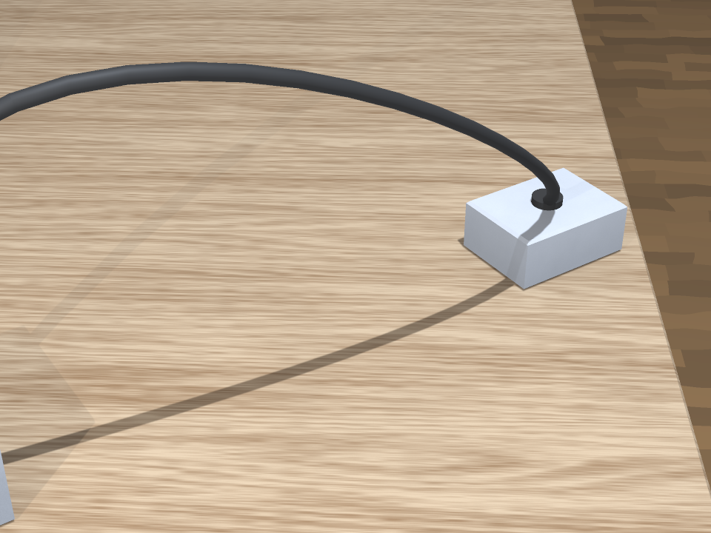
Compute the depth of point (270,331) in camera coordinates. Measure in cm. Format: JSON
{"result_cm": 77.7}
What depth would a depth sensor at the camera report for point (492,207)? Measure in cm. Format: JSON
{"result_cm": 82.9}
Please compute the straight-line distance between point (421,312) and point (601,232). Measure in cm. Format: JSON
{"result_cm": 13.8}
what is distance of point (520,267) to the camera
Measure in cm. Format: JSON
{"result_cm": 80.8}
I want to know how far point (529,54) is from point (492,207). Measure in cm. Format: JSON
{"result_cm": 34.4}
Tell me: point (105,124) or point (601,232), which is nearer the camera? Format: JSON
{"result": "point (601,232)"}
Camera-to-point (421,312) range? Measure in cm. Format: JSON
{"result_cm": 79.3}
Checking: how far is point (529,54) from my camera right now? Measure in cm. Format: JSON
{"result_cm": 112.9}
